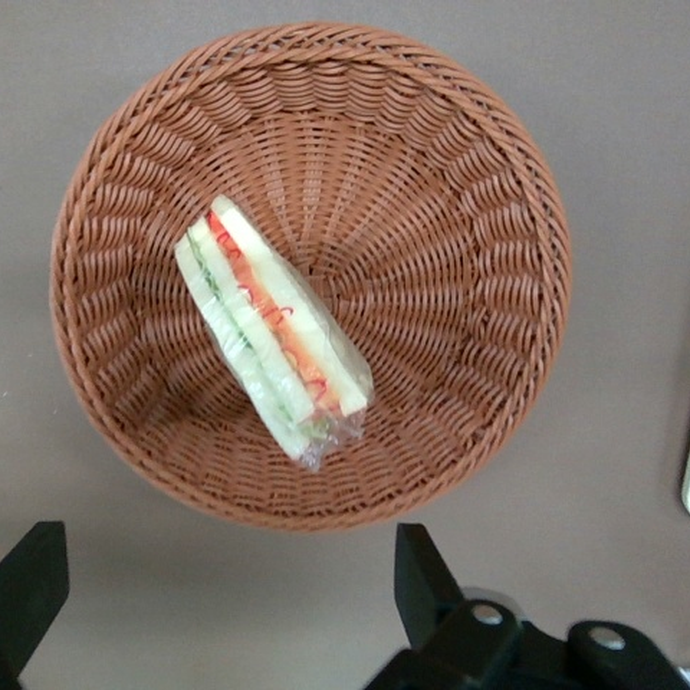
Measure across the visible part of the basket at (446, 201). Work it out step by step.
Actual size ≈ 28.4 cm
Edges: (51, 277), (569, 277)
Size in pixels = 569 - 51 = 518 px
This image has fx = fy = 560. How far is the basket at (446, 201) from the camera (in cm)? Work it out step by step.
Distance = focal length * actual size / size in pixels = 560 * 28.4 / 518 = 30.7 cm
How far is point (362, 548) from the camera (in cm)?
43.1
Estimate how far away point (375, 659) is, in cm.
46.8
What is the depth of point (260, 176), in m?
0.328
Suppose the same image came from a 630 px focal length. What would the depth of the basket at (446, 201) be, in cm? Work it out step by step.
Distance = focal length * actual size / size in pixels = 630 * 28.4 / 518 = 34.5 cm
